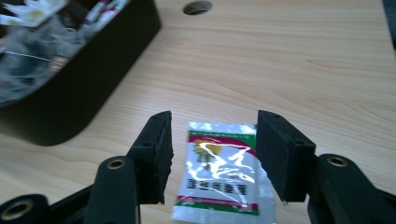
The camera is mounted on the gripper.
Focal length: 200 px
* **the surface at (352, 119) depth estimate:** 17.3 cm
* **relative depth the surface at (334, 10) wrt the surface at (259, 88):** 6.1 cm
* **the surface at (390, 76) z-depth:** 19.3 cm
* **sensor-to-packet located at (219, 178) distance:** 15.9 cm
* **dist the surface at (377, 38) to the packet located at (219, 178):** 23.7 cm
* **range to the surface at (377, 38):** 22.6 cm
* **distance from the surface at (390, 76) to the surface at (259, 88):** 12.3 cm
